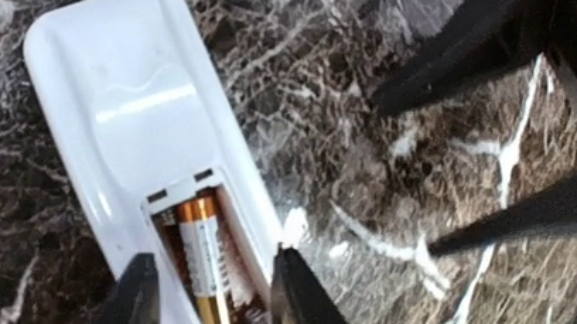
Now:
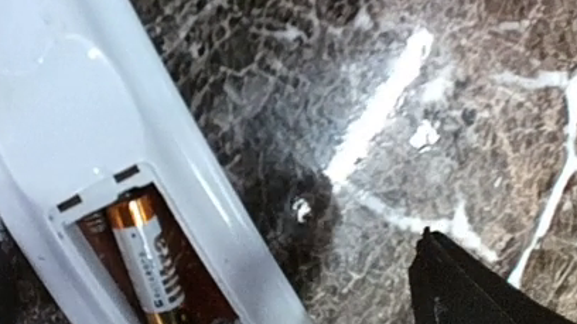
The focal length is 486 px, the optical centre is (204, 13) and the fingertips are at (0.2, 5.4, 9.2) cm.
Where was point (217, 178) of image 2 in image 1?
[262, 190]
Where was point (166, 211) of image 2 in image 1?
[224, 211]
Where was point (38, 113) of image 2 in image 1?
[139, 123]
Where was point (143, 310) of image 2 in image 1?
[195, 295]
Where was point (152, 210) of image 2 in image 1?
[212, 209]
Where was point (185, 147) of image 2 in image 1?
[243, 162]
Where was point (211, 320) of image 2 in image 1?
[247, 309]
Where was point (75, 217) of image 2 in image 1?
[158, 209]
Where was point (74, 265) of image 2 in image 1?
[154, 251]
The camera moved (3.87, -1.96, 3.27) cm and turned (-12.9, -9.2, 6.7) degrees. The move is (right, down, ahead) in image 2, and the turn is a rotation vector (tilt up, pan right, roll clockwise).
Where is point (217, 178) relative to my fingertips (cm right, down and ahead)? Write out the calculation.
Same point in image 1: (262, 190)
Lens distortion: small
Without the rotation = (262, 190) rotated by (12.9, 9.2, -6.7) degrees = (352, 65)
Parallax in x = 352 - 217 = 135 px
Pixels from centre = 352 - 204 = 148 px
Depth = (focal length * move right - pixels from centre * move ahead) / parallax = (486 * 3.87 - 148 * 3.27) / 135 = (1880.82 - 483.96) / 135 = 1396.86 / 135 = 10.3 cm
Right of the camera: about 0.3 cm
Down from the camera: about 3.7 cm
From the fingertips = (right, down, depth) - fingertips = (0.3, 3.7, 10.3) - (0.2, 5.4, 9.2) = (0.1, -1.7, 1.1) cm
Between the fingers? no
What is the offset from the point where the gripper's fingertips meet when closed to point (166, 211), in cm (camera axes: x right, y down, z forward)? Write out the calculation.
Same point in image 1: (224, 211)
Lens distortion: noticeable, but triangulation still works here
Without the rotation = (224, 211) rotated by (12.9, 9.2, -6.7) degrees = (316, 87)
Parallax in x = 316 - 166 = 150 px
Pixels from centre = 316 - 204 = 112 px
Depth = (focal length * move right - pixels from centre * move ahead) / parallax = (486 * 3.87 - 112 * 3.27) / 150 = (1880.82 - 366.24) / 150 = 1514.58 / 150 = 10.1 cm
Right of the camera: about -0.8 cm
Down from the camera: about 4.4 cm
From the fingertips = (right, down, depth) - fingertips = (-0.8, 4.4, 10.1) - (0.2, 5.4, 9.2) = (-1.0, -1.0, 0.9) cm
Between the fingers? maybe
